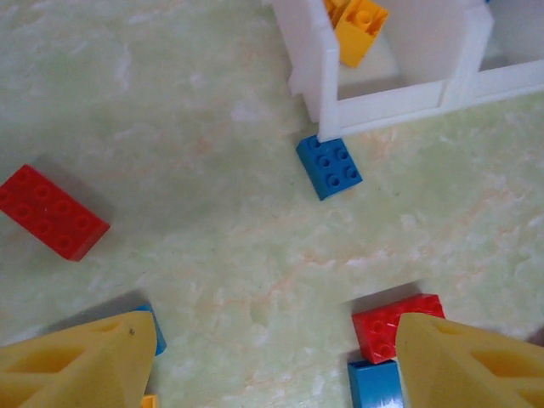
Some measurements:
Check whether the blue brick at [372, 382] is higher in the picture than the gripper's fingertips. no
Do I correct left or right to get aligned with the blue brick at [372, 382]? right
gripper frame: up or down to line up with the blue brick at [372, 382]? down
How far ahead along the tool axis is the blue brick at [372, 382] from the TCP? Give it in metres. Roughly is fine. approx. 0.07 metres
